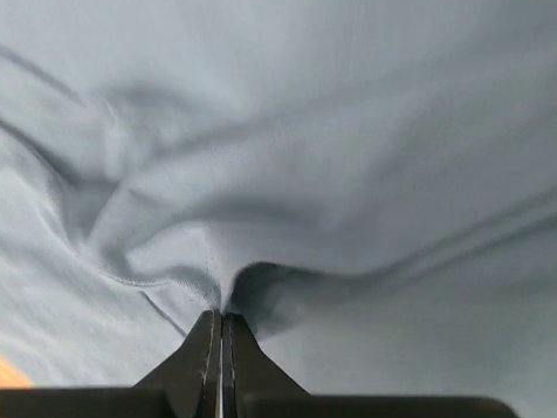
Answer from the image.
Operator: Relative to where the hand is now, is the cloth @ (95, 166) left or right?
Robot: left
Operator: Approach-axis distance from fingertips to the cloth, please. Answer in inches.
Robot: 3.3
